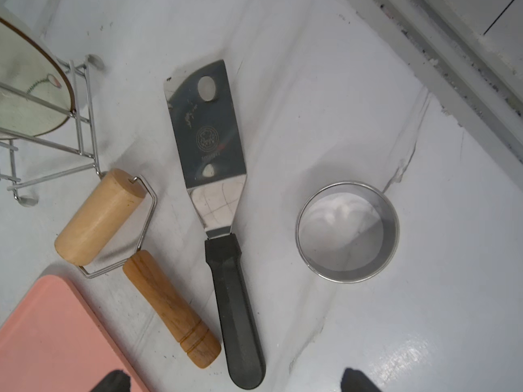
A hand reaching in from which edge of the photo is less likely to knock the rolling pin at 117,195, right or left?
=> right
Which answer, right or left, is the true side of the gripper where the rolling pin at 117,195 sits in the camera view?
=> left
